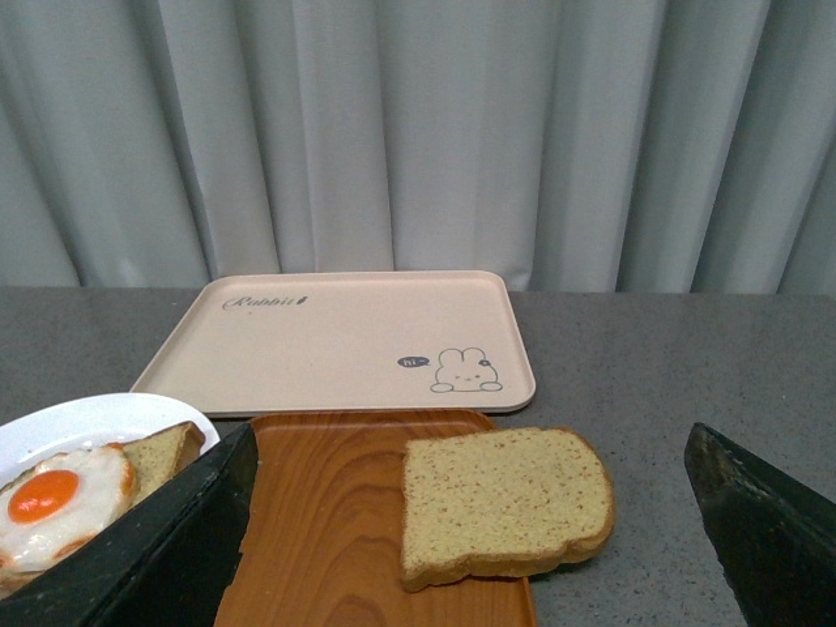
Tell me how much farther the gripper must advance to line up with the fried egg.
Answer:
15 centimetres
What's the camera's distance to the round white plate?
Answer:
43 centimetres
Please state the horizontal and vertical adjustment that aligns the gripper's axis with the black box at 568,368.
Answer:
Not found
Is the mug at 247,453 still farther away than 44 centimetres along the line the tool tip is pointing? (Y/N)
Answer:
Mug not visible
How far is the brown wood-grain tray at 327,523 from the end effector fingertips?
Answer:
30 centimetres
